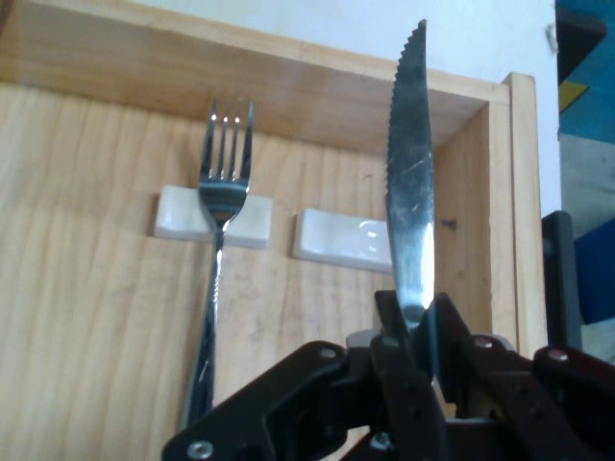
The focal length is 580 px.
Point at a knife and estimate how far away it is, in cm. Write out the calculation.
Location: (410, 192)
Opposite edges: (387, 175), (432, 175)
Size in the image = 432 - 387 = 45 px
Real size ≈ 1.3 cm
Distance = focal length × real size / size in the image = 580 × 1.3 / 45 = 16.8 cm
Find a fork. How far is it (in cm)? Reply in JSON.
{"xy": [216, 260], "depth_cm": 36.9}
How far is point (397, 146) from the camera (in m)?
0.177
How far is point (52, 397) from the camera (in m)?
0.337
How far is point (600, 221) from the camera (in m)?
1.200
